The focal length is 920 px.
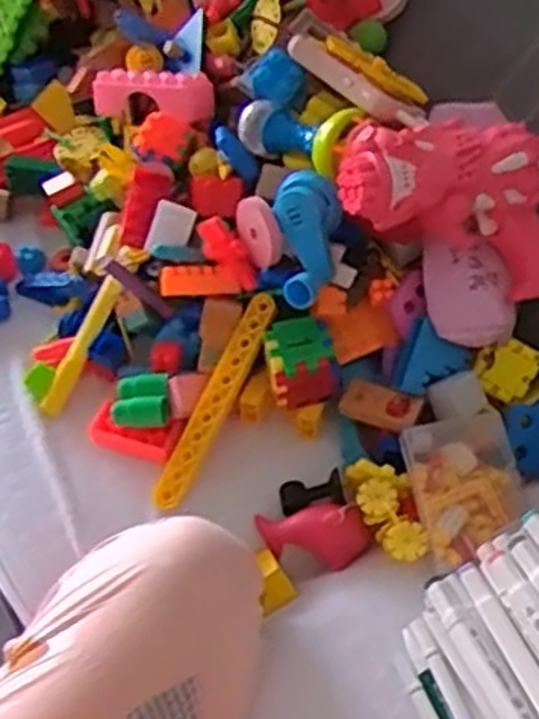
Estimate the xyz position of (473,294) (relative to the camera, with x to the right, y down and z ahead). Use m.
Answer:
(0.156, -0.050, 0.686)

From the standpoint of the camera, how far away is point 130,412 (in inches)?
28.37

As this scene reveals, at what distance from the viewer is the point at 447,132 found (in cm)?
64.5

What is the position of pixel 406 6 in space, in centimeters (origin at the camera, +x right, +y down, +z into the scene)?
(12.4, -32.0, 80.5)

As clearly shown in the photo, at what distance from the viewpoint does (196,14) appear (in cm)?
82.2

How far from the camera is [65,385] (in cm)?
76.1

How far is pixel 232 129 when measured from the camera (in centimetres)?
77.2

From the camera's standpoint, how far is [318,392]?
70.2 centimetres

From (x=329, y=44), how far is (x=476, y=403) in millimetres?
308

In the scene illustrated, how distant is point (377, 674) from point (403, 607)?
0.160 feet

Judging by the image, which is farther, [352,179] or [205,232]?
[205,232]

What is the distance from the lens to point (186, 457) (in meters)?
0.705

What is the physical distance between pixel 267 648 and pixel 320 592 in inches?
2.17

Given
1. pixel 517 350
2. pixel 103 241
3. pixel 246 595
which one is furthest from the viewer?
pixel 103 241

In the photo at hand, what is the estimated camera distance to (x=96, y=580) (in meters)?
0.607

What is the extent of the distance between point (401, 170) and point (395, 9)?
25.7 cm

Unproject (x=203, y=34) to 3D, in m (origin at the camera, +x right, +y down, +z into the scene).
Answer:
(-0.058, -0.292, 0.819)

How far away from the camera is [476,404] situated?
68.7 cm

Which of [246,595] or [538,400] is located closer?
[246,595]

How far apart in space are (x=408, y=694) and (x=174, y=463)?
0.235 metres

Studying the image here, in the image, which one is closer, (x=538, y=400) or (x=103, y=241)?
(x=538, y=400)

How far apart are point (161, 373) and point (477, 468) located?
259 millimetres

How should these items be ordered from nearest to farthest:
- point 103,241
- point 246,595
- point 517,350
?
point 246,595, point 517,350, point 103,241
